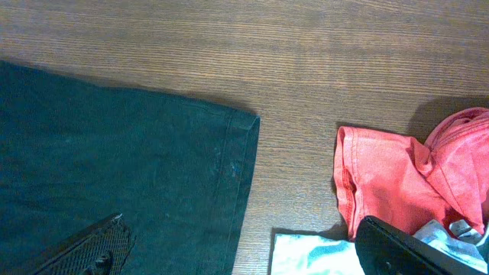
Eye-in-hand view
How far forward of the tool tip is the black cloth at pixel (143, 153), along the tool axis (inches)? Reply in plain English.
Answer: Looking down the gripper's axis, the fingertips are behind the black cloth at pixel (143, 153) by 5.7 in.
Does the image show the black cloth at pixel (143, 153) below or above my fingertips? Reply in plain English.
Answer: In the image, the black cloth at pixel (143, 153) is above the fingertips.
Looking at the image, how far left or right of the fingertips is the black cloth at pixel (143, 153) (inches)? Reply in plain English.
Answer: The side-to-side move that centers the gripper on the black cloth at pixel (143, 153) is 3.9 in left.
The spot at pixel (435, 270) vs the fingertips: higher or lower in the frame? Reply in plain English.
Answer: The spot at pixel (435, 270) is lower in the frame.
